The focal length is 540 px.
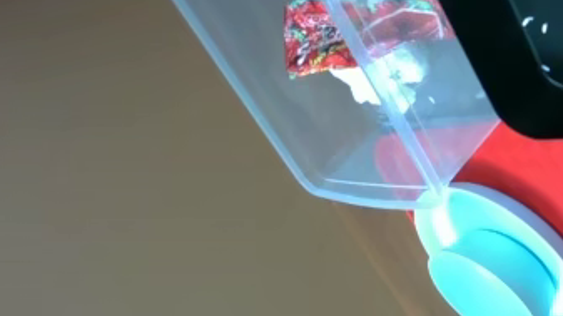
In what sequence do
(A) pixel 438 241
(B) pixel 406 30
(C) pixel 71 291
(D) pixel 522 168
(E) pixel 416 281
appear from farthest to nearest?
(E) pixel 416 281
(C) pixel 71 291
(A) pixel 438 241
(D) pixel 522 168
(B) pixel 406 30

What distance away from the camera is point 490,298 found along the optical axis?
1.413ft

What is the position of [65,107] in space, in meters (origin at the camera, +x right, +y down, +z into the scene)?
(-0.226, -0.052, 0.617)

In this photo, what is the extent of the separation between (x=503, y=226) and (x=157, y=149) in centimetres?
40.3

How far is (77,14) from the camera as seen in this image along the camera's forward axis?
625mm

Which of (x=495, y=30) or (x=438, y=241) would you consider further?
(x=438, y=241)

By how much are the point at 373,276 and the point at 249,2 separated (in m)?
0.467

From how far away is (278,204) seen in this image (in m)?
0.713

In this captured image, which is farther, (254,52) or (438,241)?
(438,241)

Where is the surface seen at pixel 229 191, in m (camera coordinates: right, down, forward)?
(-0.061, 0.042, 0.687)

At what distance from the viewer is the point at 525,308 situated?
39.9cm

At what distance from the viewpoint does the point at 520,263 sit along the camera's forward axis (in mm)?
398

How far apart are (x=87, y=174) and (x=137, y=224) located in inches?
3.03

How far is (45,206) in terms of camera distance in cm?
60.8

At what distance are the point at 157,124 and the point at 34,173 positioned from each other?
0.137 metres

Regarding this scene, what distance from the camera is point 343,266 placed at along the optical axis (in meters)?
0.748

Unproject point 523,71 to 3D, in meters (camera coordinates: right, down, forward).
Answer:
(0.147, -0.053, 0.314)

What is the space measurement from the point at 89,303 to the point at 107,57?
27.1cm

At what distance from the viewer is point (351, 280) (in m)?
0.753

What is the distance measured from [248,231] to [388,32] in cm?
40.1

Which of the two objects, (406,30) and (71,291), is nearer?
(406,30)

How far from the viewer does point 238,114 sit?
694 millimetres

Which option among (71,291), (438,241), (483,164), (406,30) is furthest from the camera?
(71,291)
